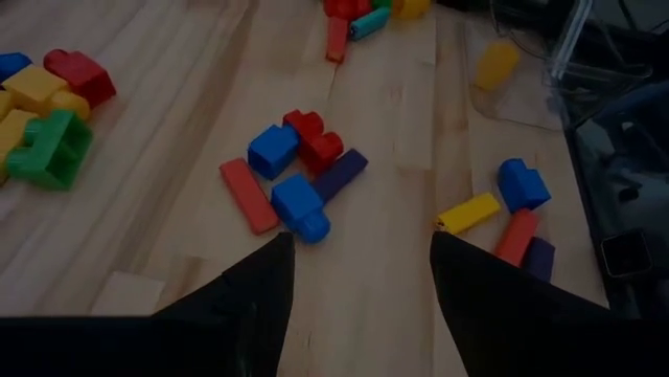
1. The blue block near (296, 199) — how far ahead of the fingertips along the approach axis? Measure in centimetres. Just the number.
18.3
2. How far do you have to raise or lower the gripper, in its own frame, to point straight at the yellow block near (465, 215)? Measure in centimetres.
8.8 down
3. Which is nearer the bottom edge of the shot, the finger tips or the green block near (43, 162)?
The finger tips
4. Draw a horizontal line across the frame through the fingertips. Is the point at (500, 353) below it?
Yes
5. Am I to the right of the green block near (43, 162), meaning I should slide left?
Yes
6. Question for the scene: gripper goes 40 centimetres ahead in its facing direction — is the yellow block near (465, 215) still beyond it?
No
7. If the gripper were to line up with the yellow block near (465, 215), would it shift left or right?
right
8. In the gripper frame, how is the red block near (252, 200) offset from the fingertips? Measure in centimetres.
8.8 left, 5.8 down, 19.1 forward
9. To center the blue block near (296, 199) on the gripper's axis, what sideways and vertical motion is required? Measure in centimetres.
4.7 left, 5.3 down
